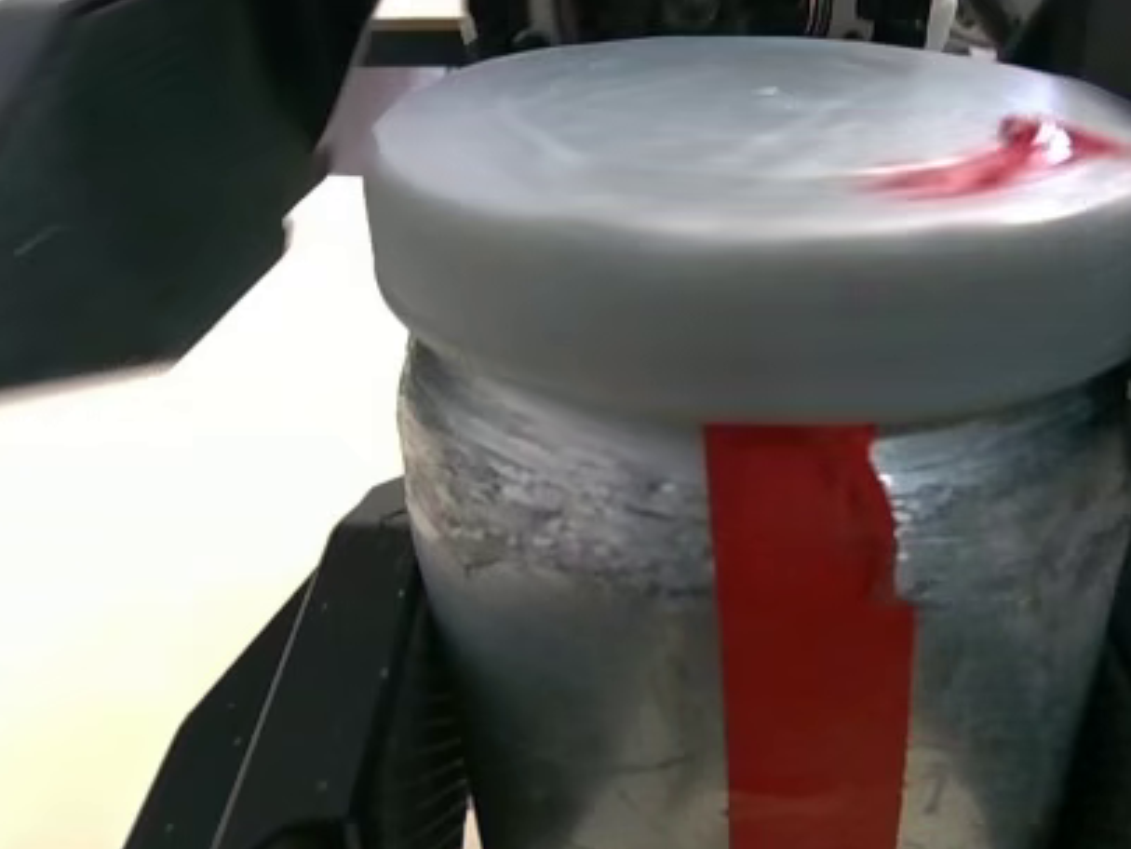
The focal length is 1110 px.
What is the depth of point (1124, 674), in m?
0.07
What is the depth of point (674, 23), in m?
0.11
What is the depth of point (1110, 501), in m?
0.06
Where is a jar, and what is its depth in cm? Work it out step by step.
Position in the image: (763, 758)
Edges: (423, 565), (1118, 565)
Apparent size = 1118 - 423 = 695 px
Real size ≈ 4.2 cm
Depth = focal length * real size / apparent size = 1110 * 4.2 / 695 = 6.7 cm
